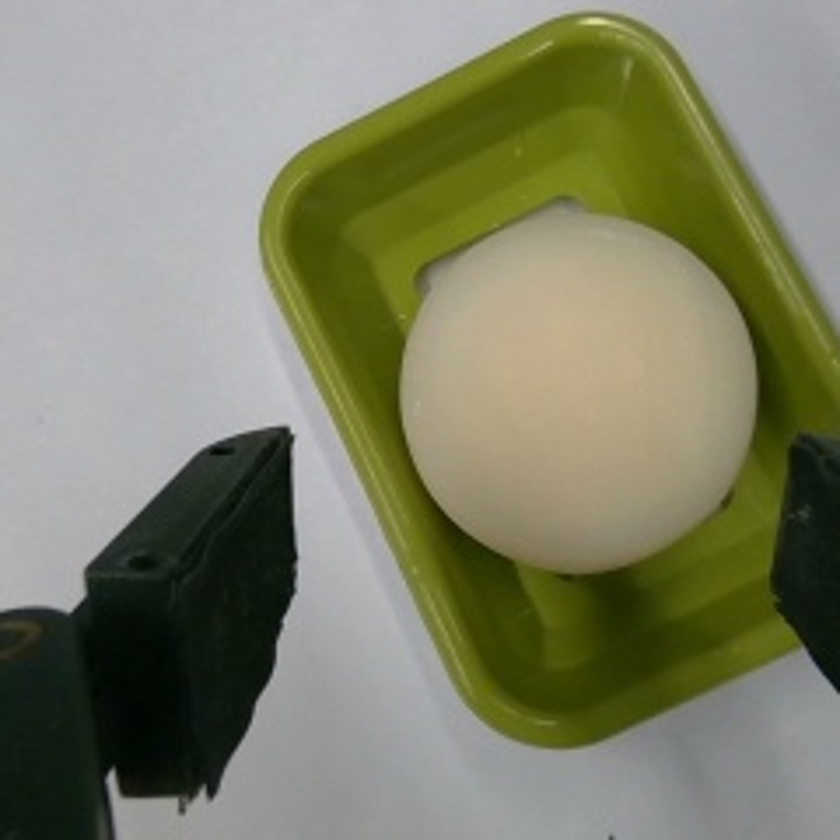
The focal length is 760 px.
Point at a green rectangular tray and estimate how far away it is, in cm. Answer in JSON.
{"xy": [344, 211], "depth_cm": 16.6}
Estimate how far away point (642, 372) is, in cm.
13.1
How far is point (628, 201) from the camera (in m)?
0.17
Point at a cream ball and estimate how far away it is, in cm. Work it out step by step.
Position in the image: (579, 414)
Edge pixels: (417, 472), (736, 312)
Size in the image = sqrt((736 - 417)^2 + (472 - 312)^2) = 357 px
Physical size: about 6.4 cm
Depth = focal length * physical size / size in the image = 760 * 6.4 / 357 = 13.6 cm
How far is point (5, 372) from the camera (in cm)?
19.6
